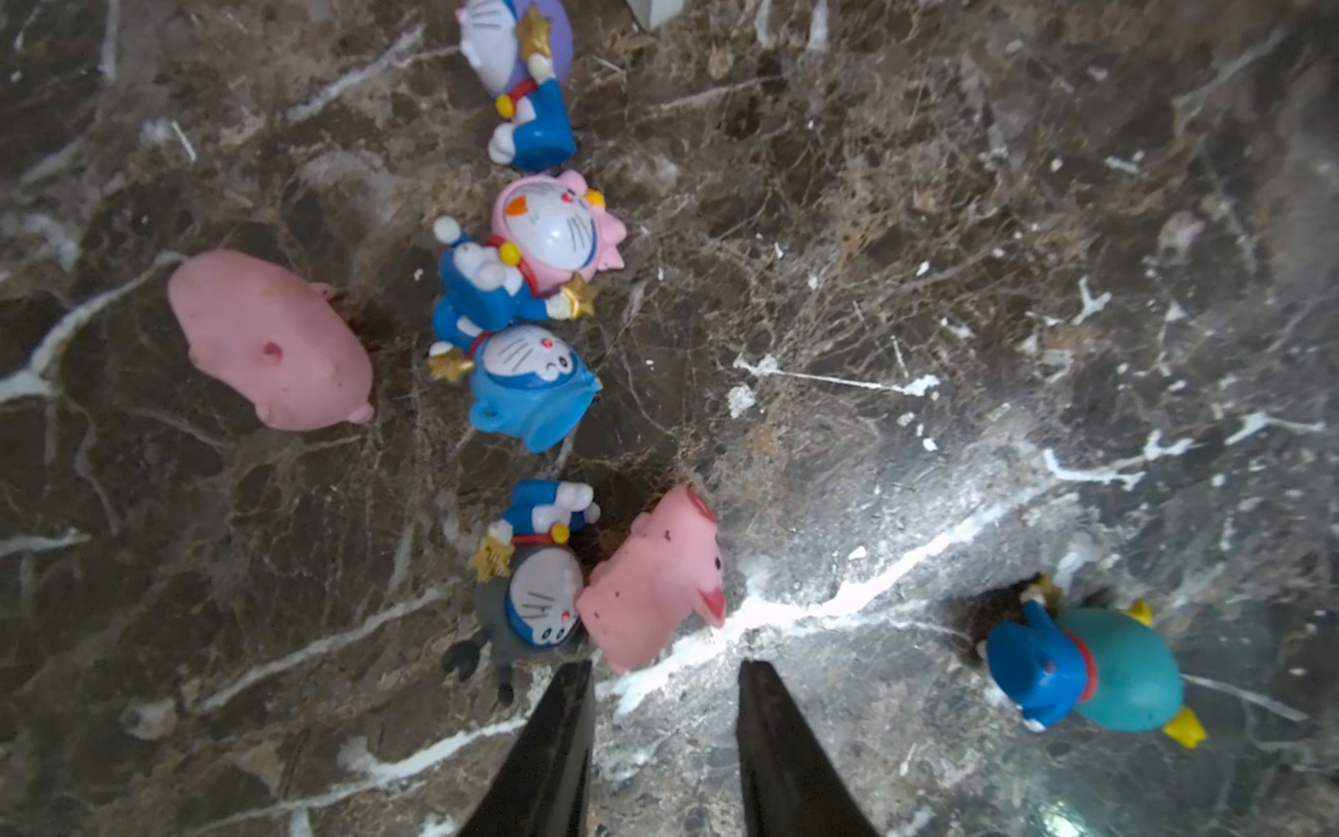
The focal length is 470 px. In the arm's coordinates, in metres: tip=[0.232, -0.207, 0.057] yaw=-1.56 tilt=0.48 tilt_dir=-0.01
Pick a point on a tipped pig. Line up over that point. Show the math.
Tipped pig: at (660, 572)
Where the gripper would land: (664, 636)
Gap right in the image ~ -0.001 m
Gap up in the image ~ 0.015 m
Image right, in the arm's axes = (cos(yaw), sin(yaw)) = (cos(-1.56), sin(-1.56)) = (0.011, -1.000)
Image up, in the arm's axes = (-sin(yaw), cos(yaw)) = (1.000, 0.011)
Move = gap right * image right + gap up * image up = -0.001 * (0.011, -1.000) + 0.015 * (1.000, 0.011) = (0.015, 0.001) m
New position = tip + move = (0.232, -0.207) + (0.015, 0.001) = (0.247, -0.206) m
Distance to move = sqrt(0.015**2 + 0.001**2) = 0.015 m
Lined up already (within 0.02 m)? 0.015 < 0.02, so yes
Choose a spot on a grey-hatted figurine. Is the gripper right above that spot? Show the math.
Grey-hatted figurine: at (539, 595)
Where the gripper would land: (664, 636)
Gap right in the image ~ -0.031 m
Gap up in the image ~ 0.009 m
Image right, in the arm's axes = (cos(yaw), sin(yaw)) = (cos(-1.56), sin(-1.56)) = (0.011, -1.000)
Image up, in the arm's axes = (-sin(yaw), cos(yaw)) = (1.000, 0.011)
Move = gap right * image right + gap up * image up = -0.031 * (0.011, -1.000) + 0.009 * (1.000, 0.011) = (0.009, 0.031) m
New position = tip + move = (0.232, -0.207) + (0.009, 0.031) = (0.241, -0.176) m
Distance to move = sqrt(0.009**2 + 0.031**2) = 0.032 m
Lined up (within 0.02 m)? 0.032 >= 0.02, so no
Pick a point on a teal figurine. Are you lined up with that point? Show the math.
Teal figurine: at (1086, 670)
Where the gripper would land: (664, 636)
Gap right in the image ~ 0.113 m
Gap up in the image ~ -0.013 m
Image right, in the arm's axes = (cos(yaw), sin(yaw)) = (cos(-1.56), sin(-1.56)) = (0.011, -1.000)
Image up, in the arm's axes = (-sin(yaw), cos(yaw)) = (1.000, 0.011)
Move = gap right * image right + gap up * image up = 0.113 * (0.011, -1.000) + (-0.013) * (1.000, 0.011) = (-0.012, -0.113) m
New position = tip + move = (0.232, -0.207) + (-0.012, -0.113) = (0.220, -0.320) m
Distance to move = sqrt((-0.012)**2 + (-0.113)**2) = 0.114 m
Lined up (within 0.02 m)? 0.114 >= 0.02, so no
